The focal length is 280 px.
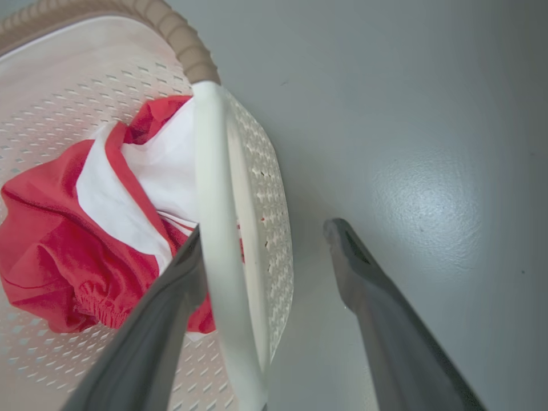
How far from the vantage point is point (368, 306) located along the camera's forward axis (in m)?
0.08

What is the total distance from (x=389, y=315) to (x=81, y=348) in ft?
0.86

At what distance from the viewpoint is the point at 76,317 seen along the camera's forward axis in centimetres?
23.6

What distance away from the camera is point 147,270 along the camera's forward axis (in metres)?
0.21

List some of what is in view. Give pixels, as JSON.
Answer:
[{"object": "basket wall", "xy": [11, 114]}]

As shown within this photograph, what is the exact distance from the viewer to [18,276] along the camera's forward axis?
0.20 meters

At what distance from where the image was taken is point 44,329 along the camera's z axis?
9.10 inches

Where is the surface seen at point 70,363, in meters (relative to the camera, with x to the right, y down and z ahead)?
(-0.165, 0.129, 0.214)

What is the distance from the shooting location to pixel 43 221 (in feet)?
0.65

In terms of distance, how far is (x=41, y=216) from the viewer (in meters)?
0.20

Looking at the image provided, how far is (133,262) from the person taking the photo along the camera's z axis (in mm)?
210

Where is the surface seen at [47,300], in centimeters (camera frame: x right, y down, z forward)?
(-18.4, 7.8, 21.4)
